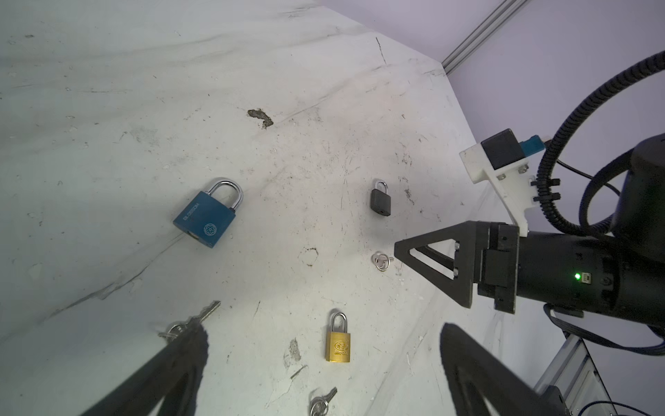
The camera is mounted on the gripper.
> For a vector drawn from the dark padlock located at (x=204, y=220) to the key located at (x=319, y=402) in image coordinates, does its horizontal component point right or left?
right
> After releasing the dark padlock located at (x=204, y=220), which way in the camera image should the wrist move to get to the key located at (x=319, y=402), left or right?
right
